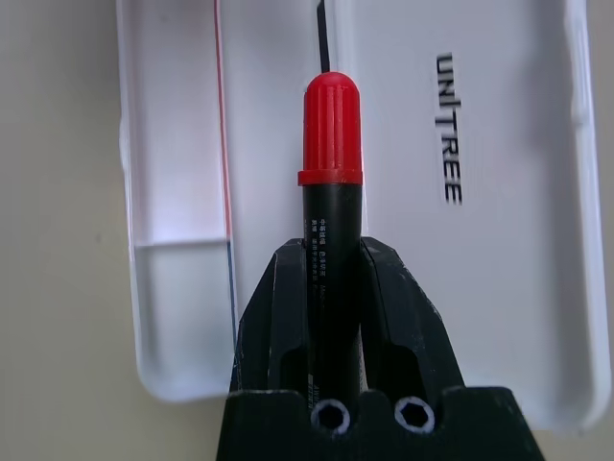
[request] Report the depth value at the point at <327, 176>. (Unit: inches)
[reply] 4.2
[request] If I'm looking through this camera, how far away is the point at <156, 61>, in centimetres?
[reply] 15.4
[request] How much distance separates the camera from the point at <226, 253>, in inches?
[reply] 6.3
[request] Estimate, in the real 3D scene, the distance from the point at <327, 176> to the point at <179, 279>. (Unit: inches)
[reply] 3.3
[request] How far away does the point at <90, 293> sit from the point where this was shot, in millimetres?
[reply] 149
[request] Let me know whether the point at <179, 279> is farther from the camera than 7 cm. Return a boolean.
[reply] True
